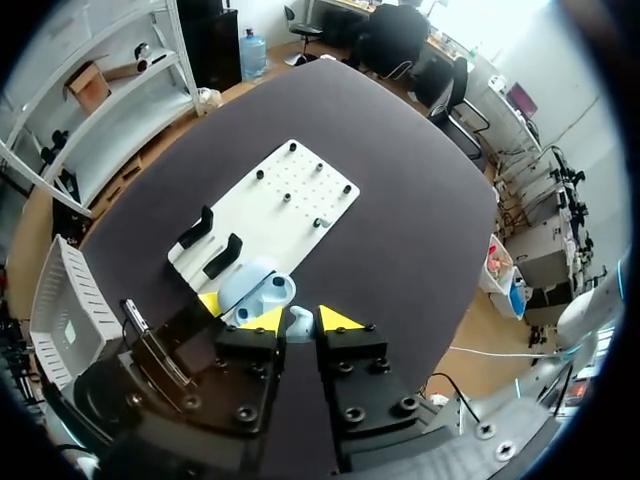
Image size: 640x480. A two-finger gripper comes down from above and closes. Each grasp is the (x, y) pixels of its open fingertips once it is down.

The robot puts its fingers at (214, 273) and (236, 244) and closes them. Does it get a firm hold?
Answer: No

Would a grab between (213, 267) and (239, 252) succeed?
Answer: No

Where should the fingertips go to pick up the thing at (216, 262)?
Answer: [[216, 249], [237, 270]]

